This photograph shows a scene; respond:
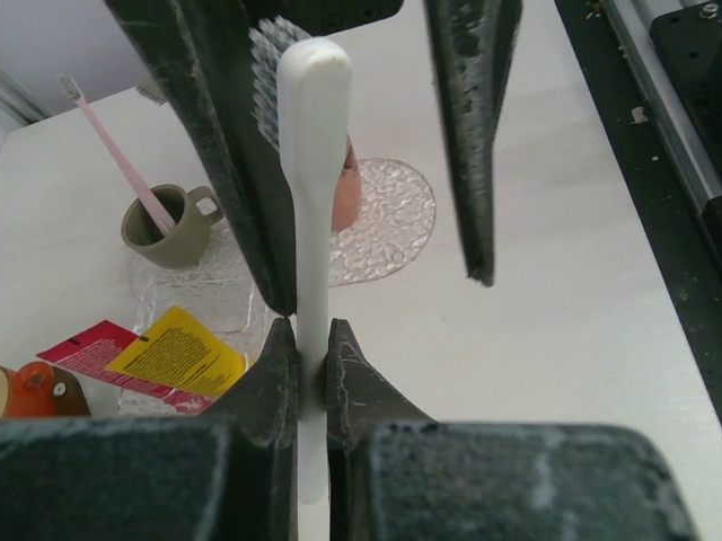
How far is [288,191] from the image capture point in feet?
0.345

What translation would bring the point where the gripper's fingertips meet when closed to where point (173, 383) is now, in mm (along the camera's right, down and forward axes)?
(-89, 44, 108)

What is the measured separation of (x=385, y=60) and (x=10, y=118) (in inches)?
21.78

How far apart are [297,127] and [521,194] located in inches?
13.11

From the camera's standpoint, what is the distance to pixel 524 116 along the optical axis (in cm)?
40.7

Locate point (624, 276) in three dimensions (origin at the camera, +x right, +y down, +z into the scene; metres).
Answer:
(0.171, 0.004, 0.329)

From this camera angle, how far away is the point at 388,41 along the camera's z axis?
495mm

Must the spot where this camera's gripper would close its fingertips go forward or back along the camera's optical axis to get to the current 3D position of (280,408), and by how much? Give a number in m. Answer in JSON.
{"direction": "back", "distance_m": 0.069}

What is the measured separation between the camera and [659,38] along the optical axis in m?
0.391

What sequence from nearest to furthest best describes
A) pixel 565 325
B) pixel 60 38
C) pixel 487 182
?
pixel 487 182 → pixel 565 325 → pixel 60 38

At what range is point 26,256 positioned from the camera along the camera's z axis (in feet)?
1.692

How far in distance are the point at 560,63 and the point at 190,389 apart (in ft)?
1.277

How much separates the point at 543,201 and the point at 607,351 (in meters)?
0.118

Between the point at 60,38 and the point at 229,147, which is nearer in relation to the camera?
the point at 229,147

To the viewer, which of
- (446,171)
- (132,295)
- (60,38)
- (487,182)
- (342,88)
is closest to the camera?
(342,88)

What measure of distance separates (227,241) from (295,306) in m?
0.346

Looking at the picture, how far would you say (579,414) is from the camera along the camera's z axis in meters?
0.300

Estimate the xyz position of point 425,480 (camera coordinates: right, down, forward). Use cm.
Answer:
(0.4, 1.4, 3.2)

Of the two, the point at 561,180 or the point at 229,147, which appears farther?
the point at 561,180

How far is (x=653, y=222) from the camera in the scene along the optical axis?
346 mm

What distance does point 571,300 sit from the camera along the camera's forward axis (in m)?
0.331

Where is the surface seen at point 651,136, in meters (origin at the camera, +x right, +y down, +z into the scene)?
(0.214, -0.099, 0.375)

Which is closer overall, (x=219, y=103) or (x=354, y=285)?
(x=219, y=103)

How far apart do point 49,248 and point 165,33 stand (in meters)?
0.529

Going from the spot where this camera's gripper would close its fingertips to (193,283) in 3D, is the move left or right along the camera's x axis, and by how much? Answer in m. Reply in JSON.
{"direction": "left", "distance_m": 0.138}

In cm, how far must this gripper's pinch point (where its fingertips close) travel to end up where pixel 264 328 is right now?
24.7

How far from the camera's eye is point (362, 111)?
1.516 ft
